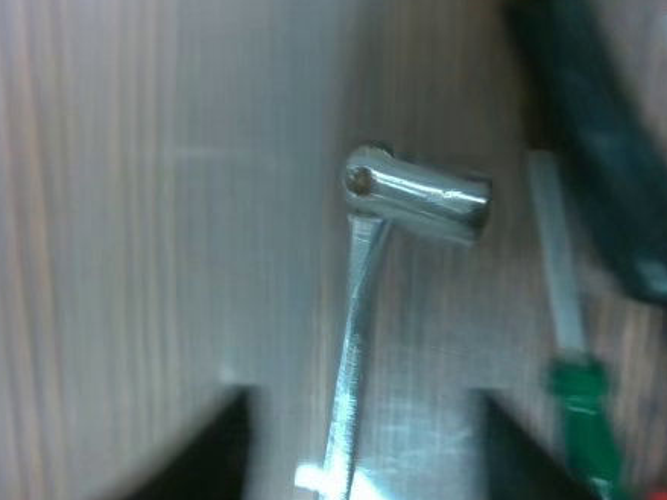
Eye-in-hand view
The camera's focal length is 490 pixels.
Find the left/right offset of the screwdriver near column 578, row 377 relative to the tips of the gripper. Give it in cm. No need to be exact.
6 centimeters to the right
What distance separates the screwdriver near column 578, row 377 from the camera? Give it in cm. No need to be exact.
approximately 13 centimeters
